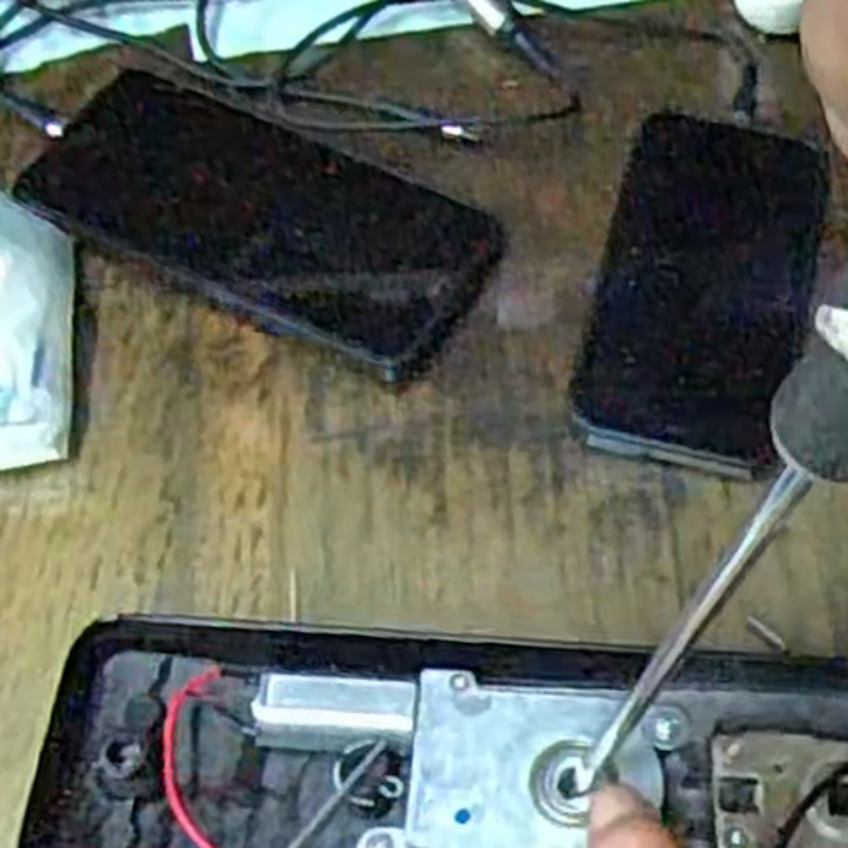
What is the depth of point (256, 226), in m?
0.46
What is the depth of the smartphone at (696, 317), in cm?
46.1
